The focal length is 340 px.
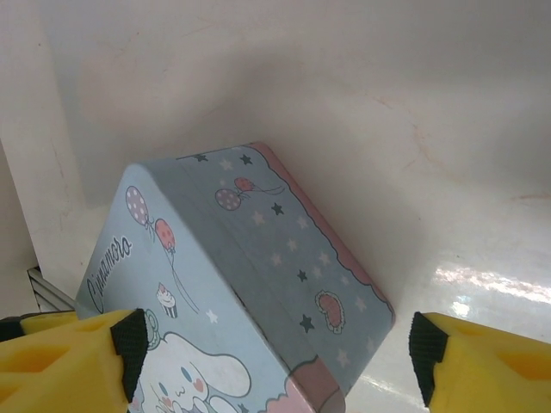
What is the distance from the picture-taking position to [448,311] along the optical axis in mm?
148

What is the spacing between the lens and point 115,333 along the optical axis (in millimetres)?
79

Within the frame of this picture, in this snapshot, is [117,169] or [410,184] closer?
[410,184]

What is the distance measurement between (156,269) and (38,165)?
38.6 cm

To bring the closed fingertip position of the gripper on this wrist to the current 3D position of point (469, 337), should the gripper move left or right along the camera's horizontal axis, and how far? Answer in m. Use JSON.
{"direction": "right", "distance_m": 0.042}

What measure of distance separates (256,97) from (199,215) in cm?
8.2

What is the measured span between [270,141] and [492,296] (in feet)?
0.408

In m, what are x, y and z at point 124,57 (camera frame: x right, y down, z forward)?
(-0.109, -0.109, 0.246)

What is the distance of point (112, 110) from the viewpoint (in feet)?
0.907

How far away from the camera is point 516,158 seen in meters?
0.118

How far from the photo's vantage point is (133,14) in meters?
0.225

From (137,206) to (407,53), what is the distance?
12.4 cm

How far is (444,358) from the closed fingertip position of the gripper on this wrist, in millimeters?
42

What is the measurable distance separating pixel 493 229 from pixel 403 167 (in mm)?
41

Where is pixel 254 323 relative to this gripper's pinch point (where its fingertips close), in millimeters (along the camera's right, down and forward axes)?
(-8, 7, 23)

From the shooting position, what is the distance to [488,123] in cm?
12.0

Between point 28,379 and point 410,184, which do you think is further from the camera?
point 410,184

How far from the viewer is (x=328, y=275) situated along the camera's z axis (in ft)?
0.497

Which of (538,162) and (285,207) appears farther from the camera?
(285,207)

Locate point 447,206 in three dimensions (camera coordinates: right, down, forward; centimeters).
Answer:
(7.0, 0.0, 13.7)

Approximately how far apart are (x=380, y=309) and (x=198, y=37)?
17.8 cm

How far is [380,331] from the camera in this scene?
6.03 inches

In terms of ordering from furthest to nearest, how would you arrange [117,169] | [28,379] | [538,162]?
[117,169]
[538,162]
[28,379]

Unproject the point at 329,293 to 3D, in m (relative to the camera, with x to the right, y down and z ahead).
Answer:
(0.024, 0.038, 0.146)

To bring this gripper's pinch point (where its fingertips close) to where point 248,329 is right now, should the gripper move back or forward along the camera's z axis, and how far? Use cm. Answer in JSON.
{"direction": "forward", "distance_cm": 2.4}

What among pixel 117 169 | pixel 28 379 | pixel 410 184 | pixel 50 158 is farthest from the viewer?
pixel 50 158

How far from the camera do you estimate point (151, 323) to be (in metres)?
0.162
